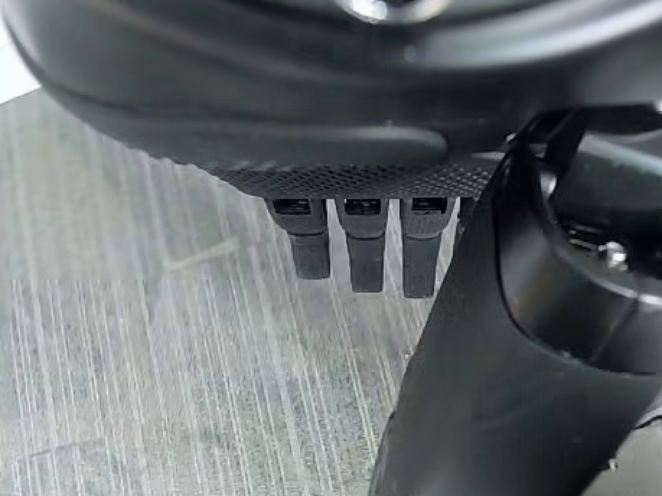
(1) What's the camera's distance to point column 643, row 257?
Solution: around 2.1 in
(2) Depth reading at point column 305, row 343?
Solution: around 23.7 in
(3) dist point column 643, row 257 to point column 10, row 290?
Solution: around 33.2 in
